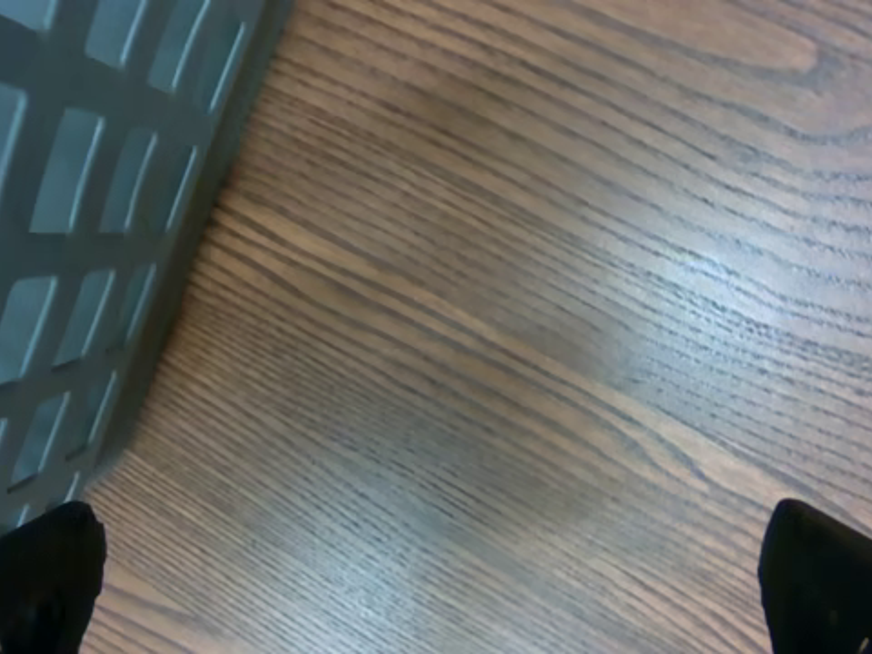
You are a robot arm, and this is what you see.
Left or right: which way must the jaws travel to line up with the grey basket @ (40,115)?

left

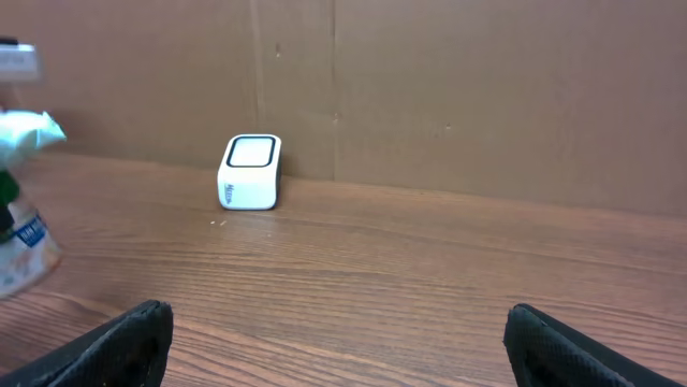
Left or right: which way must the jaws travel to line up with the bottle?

left

